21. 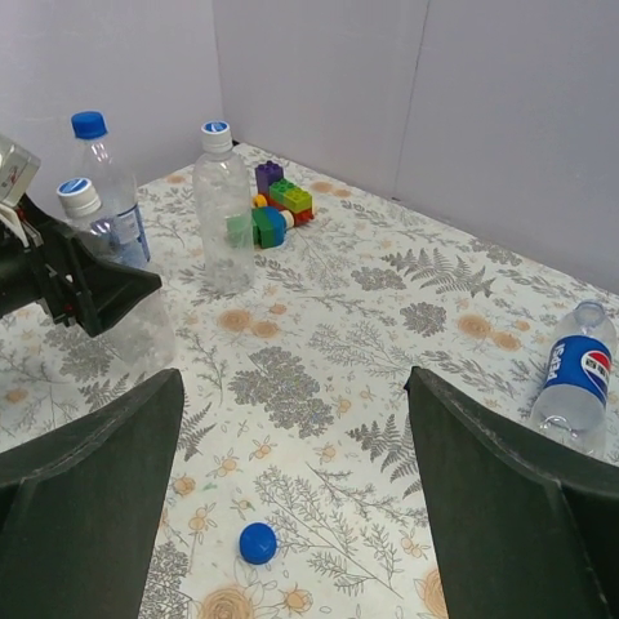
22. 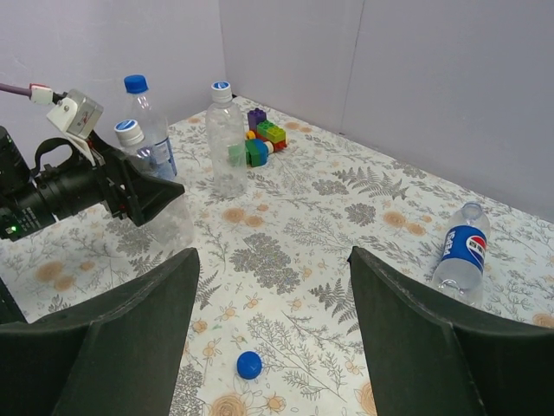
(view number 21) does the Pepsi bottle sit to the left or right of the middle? Right
